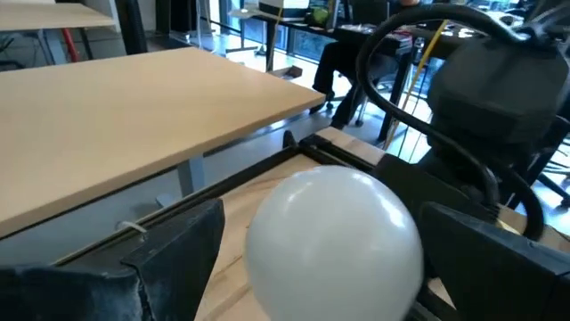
Measured from the fingertips, the globe at 334,237 is 1.9 cm away.
